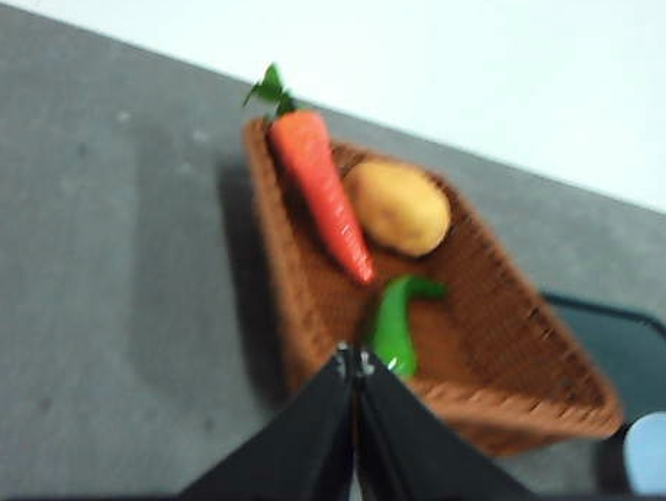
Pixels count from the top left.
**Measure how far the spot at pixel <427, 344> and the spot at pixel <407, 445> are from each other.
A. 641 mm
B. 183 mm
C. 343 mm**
C. 343 mm

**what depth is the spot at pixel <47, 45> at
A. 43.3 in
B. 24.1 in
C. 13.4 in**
B. 24.1 in

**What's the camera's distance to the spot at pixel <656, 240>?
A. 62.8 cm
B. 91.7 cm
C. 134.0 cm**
B. 91.7 cm

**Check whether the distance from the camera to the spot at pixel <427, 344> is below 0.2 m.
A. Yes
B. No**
B. No

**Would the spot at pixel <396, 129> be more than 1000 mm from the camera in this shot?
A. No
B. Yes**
A. No

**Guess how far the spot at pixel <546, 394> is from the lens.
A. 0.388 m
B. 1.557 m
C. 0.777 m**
A. 0.388 m

